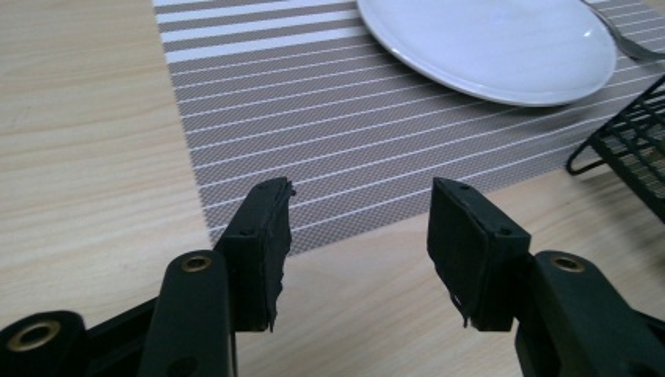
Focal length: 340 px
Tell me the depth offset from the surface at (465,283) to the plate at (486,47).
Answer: Approximately 0.178 meters
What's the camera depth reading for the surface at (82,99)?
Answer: Approximately 0.198 meters
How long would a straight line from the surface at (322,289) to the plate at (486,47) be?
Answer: Approximately 0.224 meters
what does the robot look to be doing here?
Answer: The open, empty gripper is over a table with tableware, maybe about to pick something up, but the exact task isn't clear.
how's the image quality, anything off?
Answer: It's reasonably lit but a bit soft and grainy, with the main objects still easy to make out.
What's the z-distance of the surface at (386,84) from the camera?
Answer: Approximately 0.232 meters
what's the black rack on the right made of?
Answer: looks like black-coated metal wire
